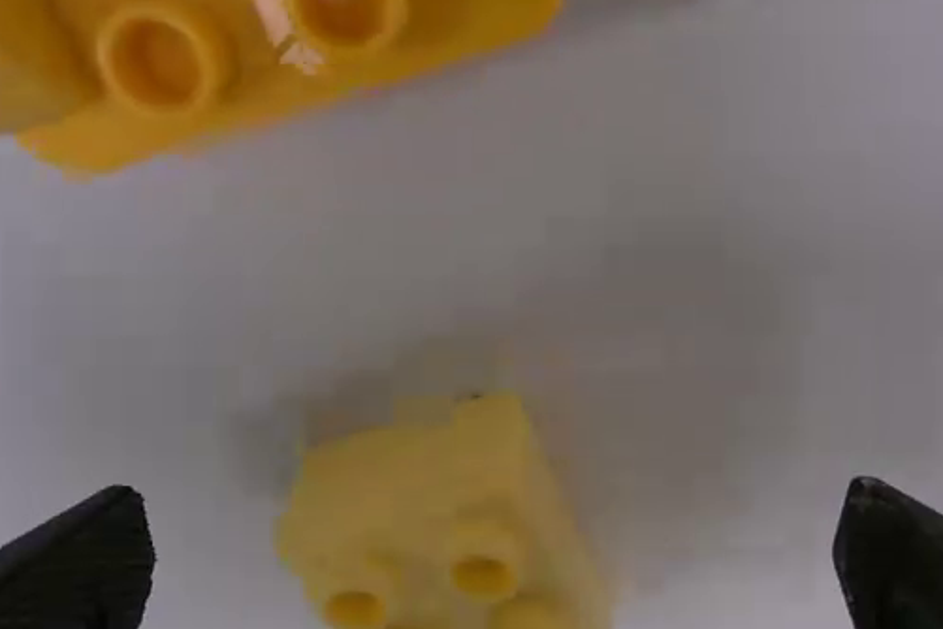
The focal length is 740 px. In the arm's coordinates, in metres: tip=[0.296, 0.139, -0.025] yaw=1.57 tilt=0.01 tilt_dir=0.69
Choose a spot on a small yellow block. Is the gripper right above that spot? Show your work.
Small yellow block: at (456, 556)
Where the gripper would land: (491, 524)
Gap right in the picture: about -0.004 m
Gap up in the picture: about 0.000 m
Picture right, in the arm's axes = (cos(yaw), sin(yaw)) = (cos(1.57), sin(1.57)) = (0.001, 1.000)
Picture up, in the arm's axes = (-sin(yaw), cos(yaw)) = (-1.000, 0.001)
Move = gap right * picture right + gap up * picture up = -0.004 * (0.001, 1.000) + 0.000 * (-1.000, 0.001) = (0.000, -0.004) m
New position = tip + move = (0.296, 0.139) + (0.000, -0.004) = (0.296, 0.135) m
Length of the move = sqrt(0.000^2 + (-0.004)^2) = 0.004 m
Lined up (within 0.02 m)? 0.004 < 0.02, so yes
